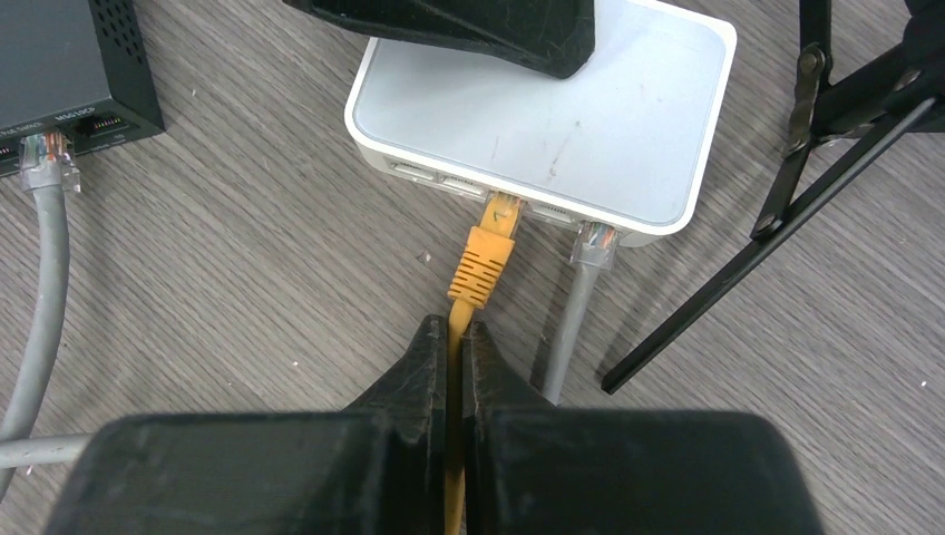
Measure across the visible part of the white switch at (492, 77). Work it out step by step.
True size ≈ 9.7 cm
Opposite edges: (368, 40), (709, 144)
Size in pixels = √((709 − 368)² + (144 − 40)²) = 357 px
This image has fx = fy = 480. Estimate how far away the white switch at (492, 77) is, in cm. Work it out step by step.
Distance from the camera = focal length × true size ÷ size in pixels = 480 × 9.7 ÷ 357 = 13.0 cm
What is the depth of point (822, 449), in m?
0.15
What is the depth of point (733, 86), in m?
0.16
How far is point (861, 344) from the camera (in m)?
0.15
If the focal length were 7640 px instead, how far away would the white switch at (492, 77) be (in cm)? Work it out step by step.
Distance from the camera = focal length × true size ÷ size in pixels = 7640 × 9.7 ÷ 357 = 207.6 cm
